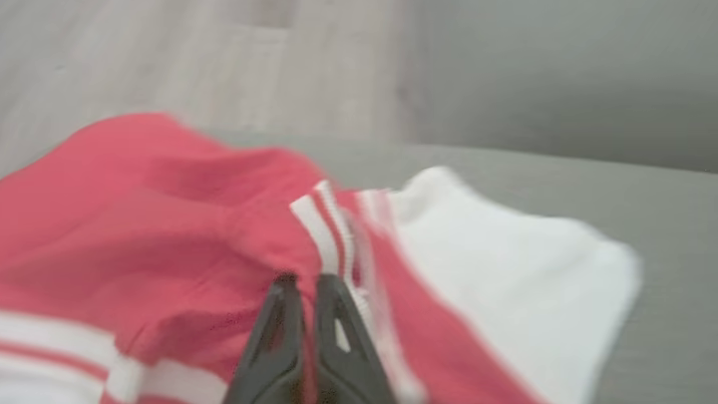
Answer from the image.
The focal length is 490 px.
### Camera-to-surface at (523, 89) range? [cm] Answer in a sentence.
Looking through the camera, the surface at (523, 89) is about 51.4 centimeters away.

### Check whether the distance from the camera to the surface at (704, 257) is below 10 centimeters.
no

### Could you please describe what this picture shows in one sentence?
A dark two-fingered gripper is at a crumpled red and white piece of fabric lying on a grey surface, with a pale wood-look surface in the blurry background.

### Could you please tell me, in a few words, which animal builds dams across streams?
The beaver.

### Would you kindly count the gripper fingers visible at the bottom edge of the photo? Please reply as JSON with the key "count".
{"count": 2}

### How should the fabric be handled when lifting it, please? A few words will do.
Pinch a fold and lift gently.

### Which one is closer to the lens, the surface at (392, 18) or the point at pixel (514, 286), in this image? Answer in a sentence.
Comparing the surface at (392, 18) and the point at pixel (514, 286), the smaller distance from the camera belongs to the point at pixel (514, 286).

